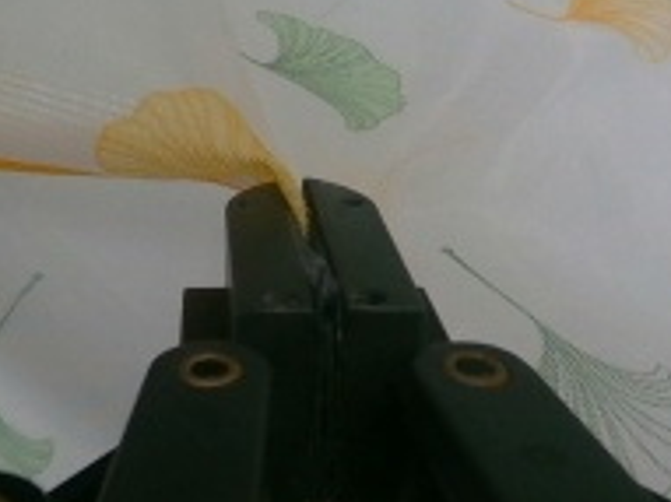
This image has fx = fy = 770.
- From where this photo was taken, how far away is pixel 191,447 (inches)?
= 2.4
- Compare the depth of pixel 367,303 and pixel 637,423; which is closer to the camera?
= pixel 367,303
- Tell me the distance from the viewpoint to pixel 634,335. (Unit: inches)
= 8.0
